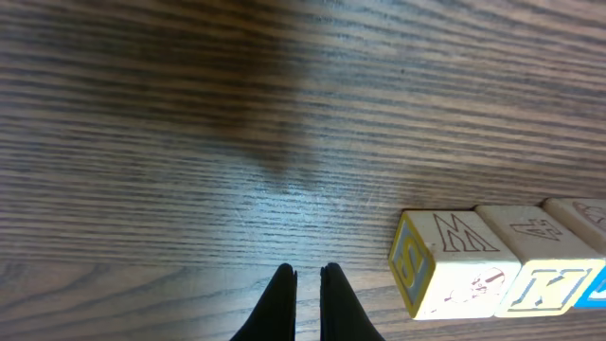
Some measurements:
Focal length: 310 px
How far does the camera sit from point (490, 325)?
Around 6.7 in.
How far is point (191, 223) from me, looking through this camera?
The depth is 4.6 in.
From this vantage point, how far off is point (570, 119)?
It's roughly 4.3 in from the lens.
